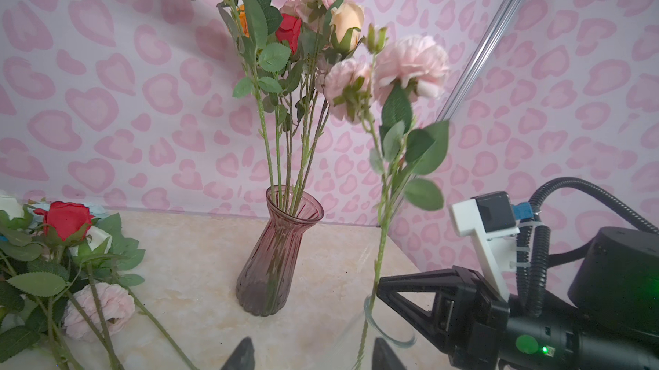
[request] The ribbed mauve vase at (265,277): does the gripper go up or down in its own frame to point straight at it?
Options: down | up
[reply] down
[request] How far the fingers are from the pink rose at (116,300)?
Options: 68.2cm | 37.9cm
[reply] 37.9cm
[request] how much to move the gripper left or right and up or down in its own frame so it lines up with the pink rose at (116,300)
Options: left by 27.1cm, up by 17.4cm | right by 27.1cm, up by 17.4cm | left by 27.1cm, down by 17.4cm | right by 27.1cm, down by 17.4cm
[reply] left by 27.1cm, down by 17.4cm
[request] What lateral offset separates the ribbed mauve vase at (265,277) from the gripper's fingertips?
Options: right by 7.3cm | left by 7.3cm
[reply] left by 7.3cm
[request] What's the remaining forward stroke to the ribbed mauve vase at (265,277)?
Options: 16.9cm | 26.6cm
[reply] 26.6cm
